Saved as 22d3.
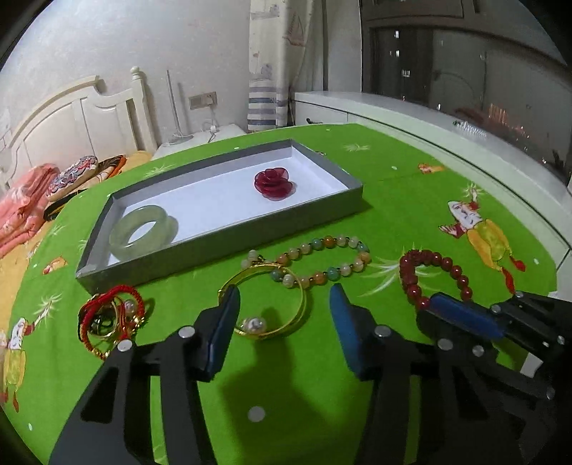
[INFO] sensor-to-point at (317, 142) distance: 401 mm
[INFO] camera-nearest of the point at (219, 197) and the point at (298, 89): the point at (219, 197)
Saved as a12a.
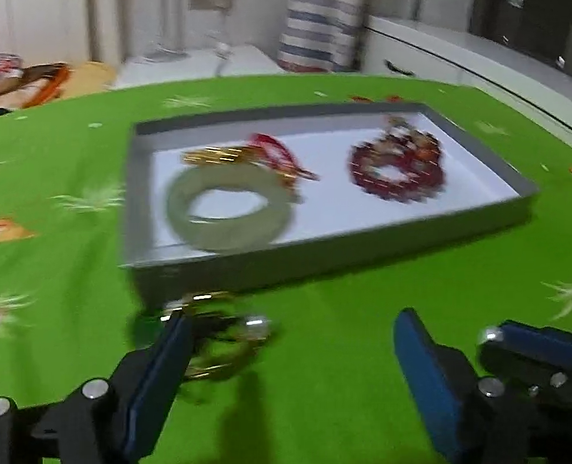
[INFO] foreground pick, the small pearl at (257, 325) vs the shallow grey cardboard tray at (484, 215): the small pearl
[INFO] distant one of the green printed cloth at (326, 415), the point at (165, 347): the green printed cloth at (326, 415)
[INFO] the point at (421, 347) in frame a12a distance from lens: 92 mm
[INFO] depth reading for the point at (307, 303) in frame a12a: 191 mm
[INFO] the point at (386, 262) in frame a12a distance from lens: 217 mm
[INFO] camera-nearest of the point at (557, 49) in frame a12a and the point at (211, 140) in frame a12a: the point at (211, 140) in frame a12a
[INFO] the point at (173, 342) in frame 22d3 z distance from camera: 67 mm
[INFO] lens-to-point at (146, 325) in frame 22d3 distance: 137 mm
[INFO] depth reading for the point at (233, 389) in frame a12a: 151 mm
